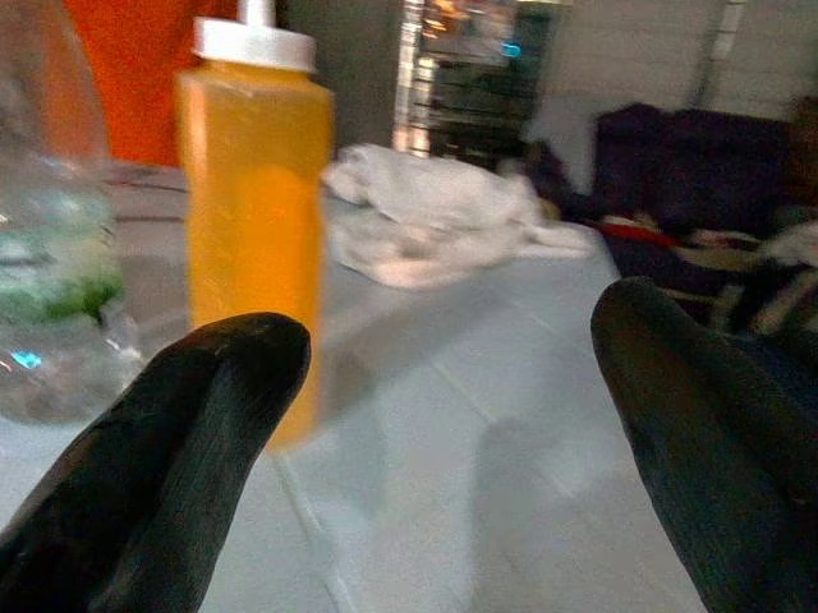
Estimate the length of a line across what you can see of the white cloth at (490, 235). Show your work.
Real size ≈ 26.0 cm
Edges: (342, 207), (585, 254)
Size in the image = √((585 − 342)² + (254 − 207)²) = 248 px
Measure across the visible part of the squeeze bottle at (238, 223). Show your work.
Real size ≈ 4.7 cm
Edges: (188, 223), (320, 223)
Size in the image = 320 − 188 = 132 px
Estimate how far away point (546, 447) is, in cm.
24.1
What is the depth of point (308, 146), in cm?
17.0
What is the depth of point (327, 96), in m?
0.170
